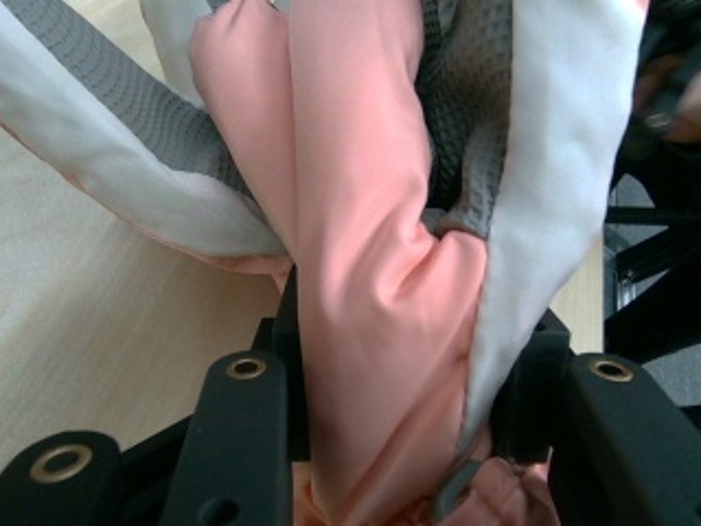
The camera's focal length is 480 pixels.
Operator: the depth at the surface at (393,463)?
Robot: 3.0 inches
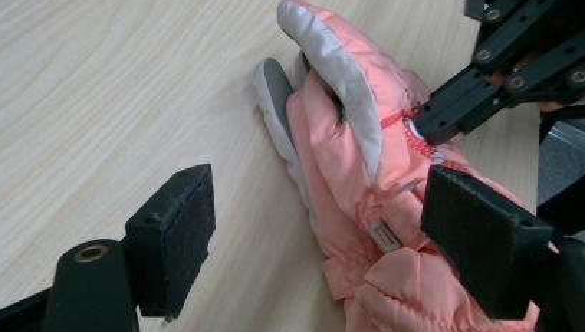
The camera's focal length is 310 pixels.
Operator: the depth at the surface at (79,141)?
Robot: 7.8 inches
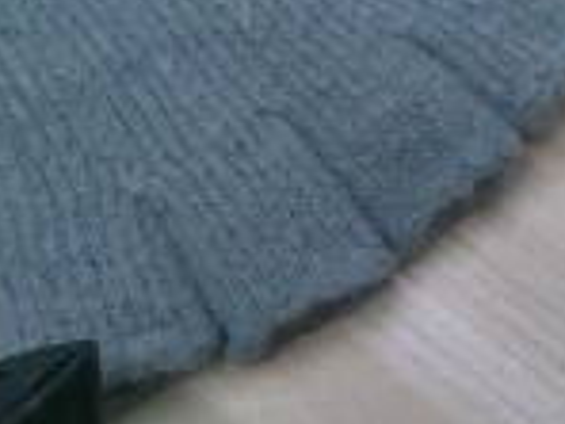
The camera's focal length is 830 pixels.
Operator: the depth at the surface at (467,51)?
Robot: 4.9 inches
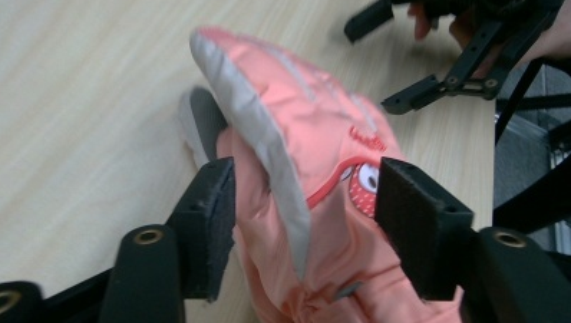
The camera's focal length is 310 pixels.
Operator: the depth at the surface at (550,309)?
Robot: 1.9 inches
